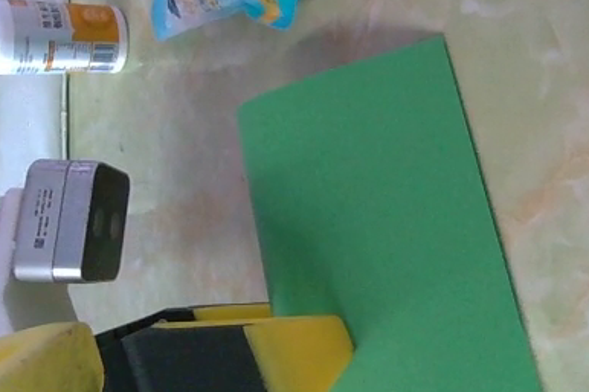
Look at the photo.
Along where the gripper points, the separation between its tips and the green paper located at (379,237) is 12.0 cm.
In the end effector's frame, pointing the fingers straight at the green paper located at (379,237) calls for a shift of 0.3 cm left and 7.0 cm down.
